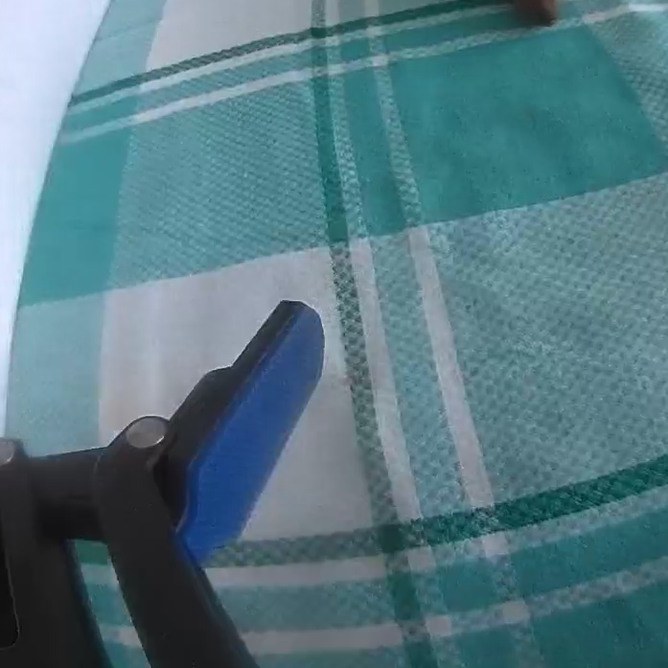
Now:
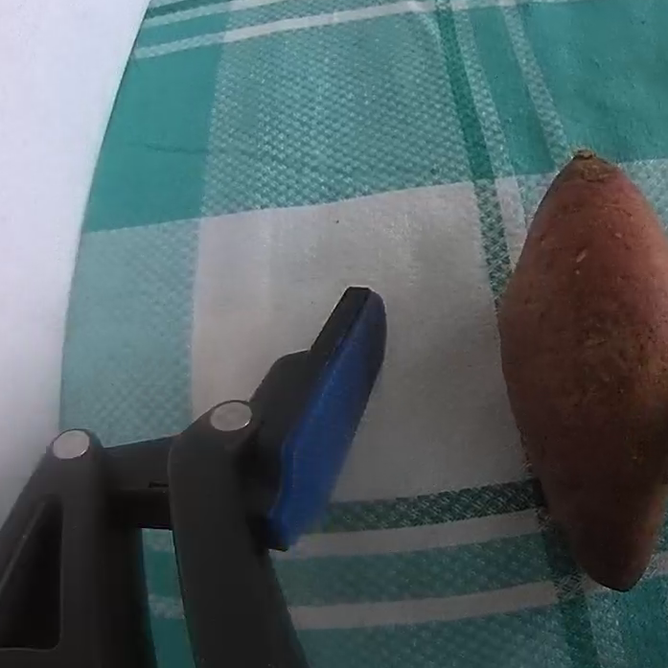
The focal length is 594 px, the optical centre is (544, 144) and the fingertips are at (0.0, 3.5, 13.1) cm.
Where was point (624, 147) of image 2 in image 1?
[476, 200]
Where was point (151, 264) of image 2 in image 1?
[70, 333]
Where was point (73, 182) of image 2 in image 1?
[7, 264]
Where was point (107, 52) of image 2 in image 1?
[32, 143]
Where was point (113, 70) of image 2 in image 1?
[39, 159]
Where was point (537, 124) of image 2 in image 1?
[392, 183]
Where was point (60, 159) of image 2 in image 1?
out of view
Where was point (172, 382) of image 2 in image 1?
[85, 437]
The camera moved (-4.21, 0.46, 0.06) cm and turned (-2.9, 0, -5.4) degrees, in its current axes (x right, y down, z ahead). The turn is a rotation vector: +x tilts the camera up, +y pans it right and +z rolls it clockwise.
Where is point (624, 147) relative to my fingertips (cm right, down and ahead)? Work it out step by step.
Same point in image 1: (476, 200)
Lens distortion: small
With the camera's turn undone = (476, 200) rotated by (2.9, 0, 5.4) degrees = (473, 163)
Shift in x = 473 - 624 = -151 px
Pixels from centre = 473 - 544 = -71 px
Depth = (focal length * move right - pixels from centre * move ahead) / shift = (594 * (-4.21) - (-71) * 0.06) / (-151) = (-2500.74 - (-4.26)) / (-151) = -2496.48 / (-151) = 16.5 cm
Right of the camera = (x - centre x) * depth / focal length = (624 - 544) * 16.5 / 594 = 2.2 cm
Down from the camera = (y - centre y) * depth / focal length = (147 - 144) * 16.5 / 594 = 0.1 cm
Offset = (right, down, depth) - fingertips = (2.2, 0.1, 16.5) - (0.0, 3.5, 13.1) = (2.2, -3.4, 3.4) cm
Would the fingertips close on that exact spot? no
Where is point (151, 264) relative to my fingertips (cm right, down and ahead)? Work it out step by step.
Same point in image 1: (70, 333)
Lens distortion: too large to triangulate
Depth: about 13.1 cm
Right of the camera: about -10.5 cm
Down from the camera: about 3.2 cm
Offset = (right, down, depth) - fingertips = (-10.5, 3.2, 13.1) - (0.0, 3.5, 13.1) = (-10.5, -0.3, 0.0) cm
Would the fingertips close on that exact spot? no
